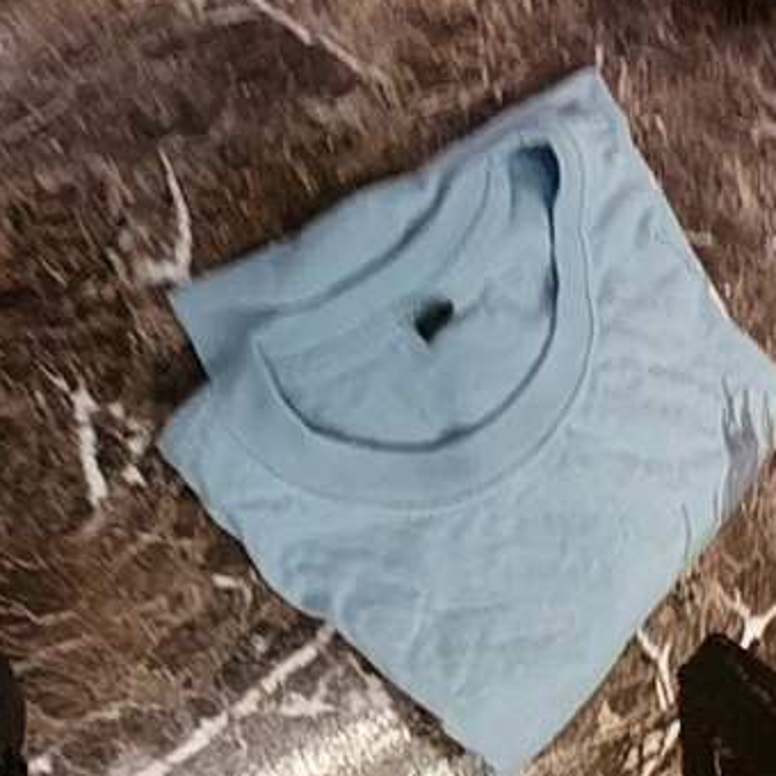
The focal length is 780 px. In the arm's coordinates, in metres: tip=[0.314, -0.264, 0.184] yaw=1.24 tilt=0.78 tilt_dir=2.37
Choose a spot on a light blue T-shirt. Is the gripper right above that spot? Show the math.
Light blue T-shirt: pixel (485, 411)
Where the gripper would land: (153, 574)
Error right in the picture: about 0.113 m
Error up in the picture: about 0.057 m
Picture right, in the arm's axes = (cos(yaw), sin(yaw)) = (cos(1.24), sin(1.24)) = (0.325, 0.946)
Picture up, in the arm's axes = (-sin(yaw), cos(yaw)) = (-0.946, 0.325)
Move = error right * picture right + error up * picture up = 0.113 * (0.325, 0.946) + 0.057 * (-0.946, 0.325) = (-0.017, 0.125) m
Target = tip + move = (0.314, -0.264) + (-0.017, 0.125) = (0.297, -0.139) m
Length of the move = sqrt((-0.017)^2 + 0.125^2) = 0.126 m
Lined up (within 0.02 m)? 0.126 >= 0.02, so no
